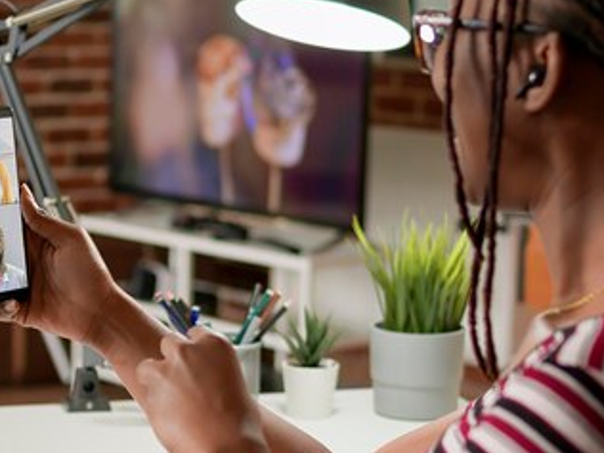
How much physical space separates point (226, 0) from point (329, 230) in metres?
0.69

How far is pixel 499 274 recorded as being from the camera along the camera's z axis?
4033mm

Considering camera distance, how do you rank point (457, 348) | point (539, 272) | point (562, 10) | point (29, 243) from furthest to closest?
point (539, 272) → point (457, 348) → point (29, 243) → point (562, 10)

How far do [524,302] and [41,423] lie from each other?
93.8 inches

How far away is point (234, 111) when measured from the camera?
4262 millimetres

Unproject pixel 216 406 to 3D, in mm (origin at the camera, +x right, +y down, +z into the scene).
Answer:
(-62, 131, 1137)

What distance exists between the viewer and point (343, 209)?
158 inches

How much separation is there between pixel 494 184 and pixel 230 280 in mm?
3751

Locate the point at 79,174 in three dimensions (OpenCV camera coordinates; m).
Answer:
(-0.70, -0.16, 4.91)

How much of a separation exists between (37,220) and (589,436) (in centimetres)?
73

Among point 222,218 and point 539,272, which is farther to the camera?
point 222,218

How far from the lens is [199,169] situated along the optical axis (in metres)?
4.42

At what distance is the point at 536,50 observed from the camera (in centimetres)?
103

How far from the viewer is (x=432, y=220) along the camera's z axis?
4.32 meters

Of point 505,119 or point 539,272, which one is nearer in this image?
point 505,119

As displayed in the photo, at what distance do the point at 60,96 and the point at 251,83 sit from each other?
895 mm

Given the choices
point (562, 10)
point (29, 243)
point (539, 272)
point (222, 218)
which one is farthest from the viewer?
point (222, 218)

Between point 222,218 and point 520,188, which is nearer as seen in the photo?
point 520,188

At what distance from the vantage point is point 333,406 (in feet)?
6.37

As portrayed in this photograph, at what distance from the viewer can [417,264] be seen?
1900mm

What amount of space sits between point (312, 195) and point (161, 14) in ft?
2.51

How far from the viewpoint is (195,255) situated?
15.9ft

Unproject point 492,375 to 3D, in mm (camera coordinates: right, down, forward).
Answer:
(143, 112, 1186)
